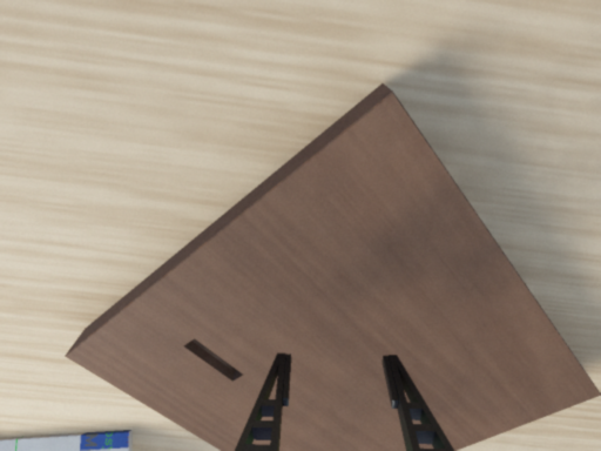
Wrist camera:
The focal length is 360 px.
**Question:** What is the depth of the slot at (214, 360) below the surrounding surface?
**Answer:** 0.6 cm

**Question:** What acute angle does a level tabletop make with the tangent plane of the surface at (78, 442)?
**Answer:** 44 deg

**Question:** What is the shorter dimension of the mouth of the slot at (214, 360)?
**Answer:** 0.8 cm

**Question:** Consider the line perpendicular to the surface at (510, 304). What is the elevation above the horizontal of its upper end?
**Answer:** 90 deg

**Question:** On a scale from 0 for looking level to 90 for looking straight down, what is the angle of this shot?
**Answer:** 61 deg

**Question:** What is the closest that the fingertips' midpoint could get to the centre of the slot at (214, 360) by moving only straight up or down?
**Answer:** 6.4 cm

